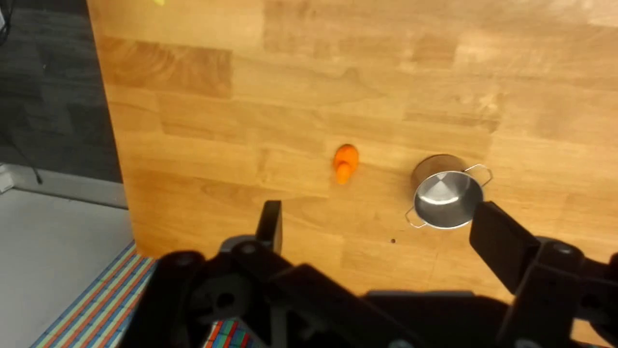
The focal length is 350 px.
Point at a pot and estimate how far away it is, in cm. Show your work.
Pixel: (449, 195)
Endpoints: (443, 229), (455, 156)
Apparent size = sqrt((455 - 443)^2 + (229 - 156)^2) = 74 px
True size: about 11.0 cm
Depth = focal length * true size / apparent size = 350 * 11.0 / 74 = 52.0 cm
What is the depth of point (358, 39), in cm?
49.1
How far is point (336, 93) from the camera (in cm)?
52.9
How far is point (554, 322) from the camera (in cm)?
7.6
